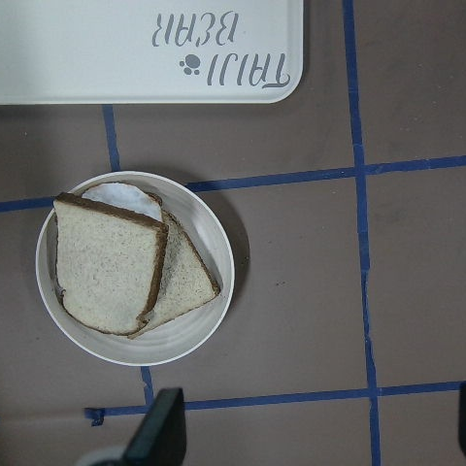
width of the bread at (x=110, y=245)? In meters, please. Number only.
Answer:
0.108
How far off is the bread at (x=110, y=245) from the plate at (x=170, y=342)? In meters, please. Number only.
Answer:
0.122
